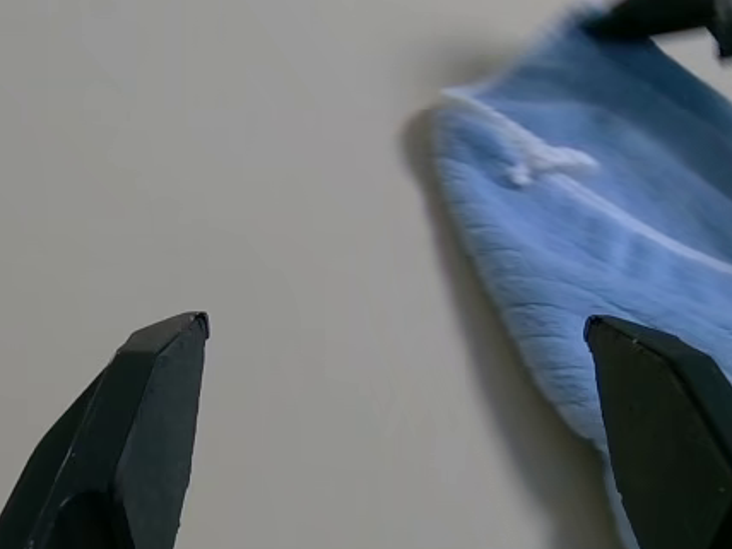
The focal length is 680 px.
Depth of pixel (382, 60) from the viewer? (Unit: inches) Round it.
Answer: 15 in
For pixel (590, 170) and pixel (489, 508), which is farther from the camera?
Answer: Pixel (590, 170)
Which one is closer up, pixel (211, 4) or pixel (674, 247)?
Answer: Pixel (674, 247)
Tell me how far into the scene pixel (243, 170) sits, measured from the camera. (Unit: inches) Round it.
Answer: 12 in
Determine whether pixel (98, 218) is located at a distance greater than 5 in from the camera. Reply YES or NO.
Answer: YES
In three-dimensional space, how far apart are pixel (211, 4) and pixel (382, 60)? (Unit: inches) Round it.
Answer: 4 in
